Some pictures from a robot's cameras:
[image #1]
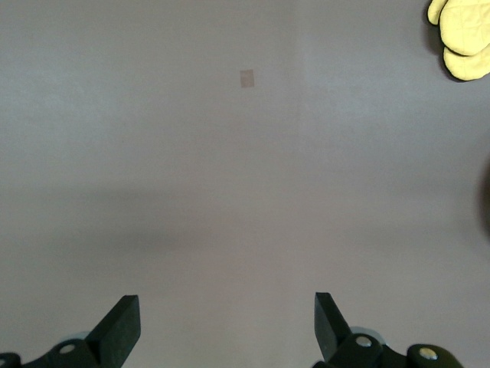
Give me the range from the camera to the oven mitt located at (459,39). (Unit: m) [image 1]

approx. 0.490 m

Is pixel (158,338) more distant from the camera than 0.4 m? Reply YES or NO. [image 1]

YES

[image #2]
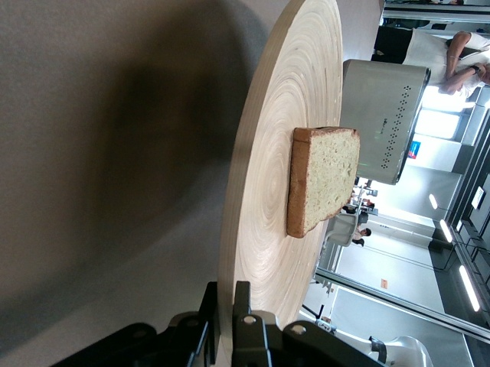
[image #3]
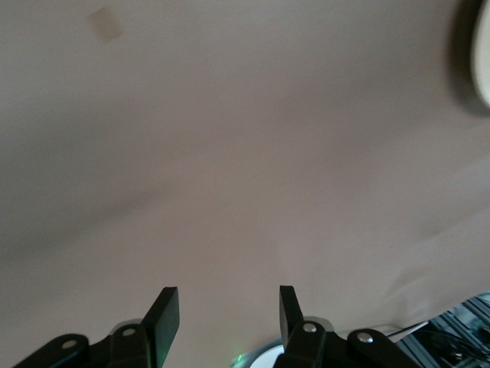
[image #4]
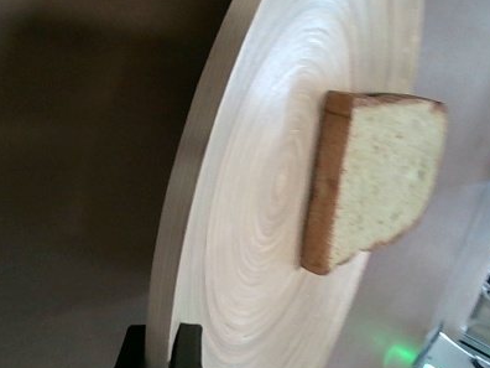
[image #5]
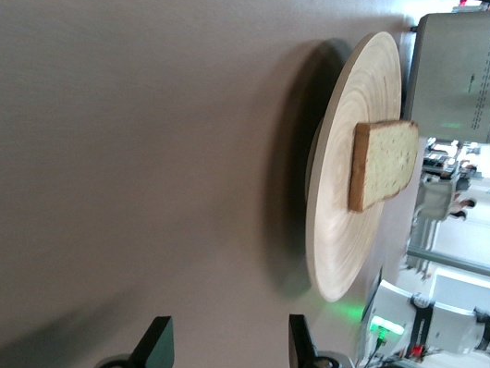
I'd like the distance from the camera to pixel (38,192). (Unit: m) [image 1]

approx. 0.549 m

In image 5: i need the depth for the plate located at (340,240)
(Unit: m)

approx. 0.421 m

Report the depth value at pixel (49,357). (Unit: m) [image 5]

approx. 0.153 m

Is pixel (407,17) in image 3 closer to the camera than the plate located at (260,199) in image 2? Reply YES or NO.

NO

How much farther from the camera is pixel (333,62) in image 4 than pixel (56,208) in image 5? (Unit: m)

0.104 m

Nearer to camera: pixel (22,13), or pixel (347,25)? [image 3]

pixel (22,13)

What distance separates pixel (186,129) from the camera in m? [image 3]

approx. 0.403 m

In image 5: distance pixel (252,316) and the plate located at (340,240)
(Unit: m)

approx. 0.156 m

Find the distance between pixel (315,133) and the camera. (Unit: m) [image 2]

approx. 0.228 m

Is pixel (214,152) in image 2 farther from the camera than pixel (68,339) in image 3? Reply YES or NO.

YES

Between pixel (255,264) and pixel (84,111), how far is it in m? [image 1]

approx. 0.423 m

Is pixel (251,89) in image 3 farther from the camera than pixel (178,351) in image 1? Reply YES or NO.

NO

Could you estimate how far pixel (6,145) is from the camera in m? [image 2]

approx. 0.109 m

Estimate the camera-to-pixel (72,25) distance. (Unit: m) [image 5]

approx. 0.138 m

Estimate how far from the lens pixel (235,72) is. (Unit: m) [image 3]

approx. 0.391 m

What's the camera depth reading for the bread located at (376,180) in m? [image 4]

approx. 0.306 m

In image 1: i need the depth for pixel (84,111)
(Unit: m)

approx. 0.526 m

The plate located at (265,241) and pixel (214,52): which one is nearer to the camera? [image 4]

pixel (214,52)

